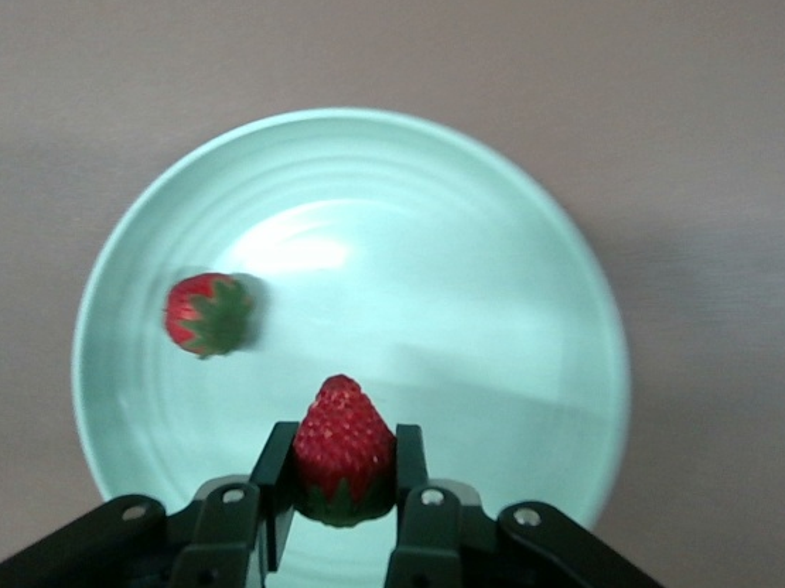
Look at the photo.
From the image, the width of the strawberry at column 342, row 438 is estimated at 2.7 centimeters.
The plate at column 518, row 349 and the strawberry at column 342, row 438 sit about 9.4 centimeters from each other.
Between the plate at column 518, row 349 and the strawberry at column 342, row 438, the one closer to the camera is the strawberry.
